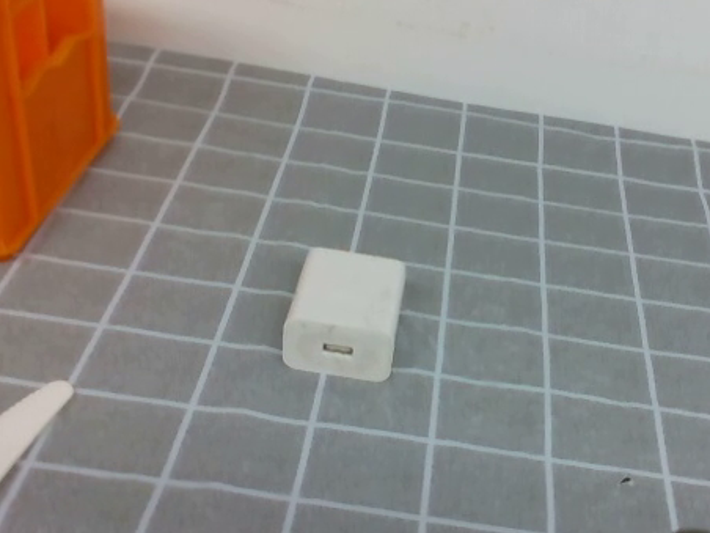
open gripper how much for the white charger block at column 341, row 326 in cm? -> approx. 4.4 centimeters
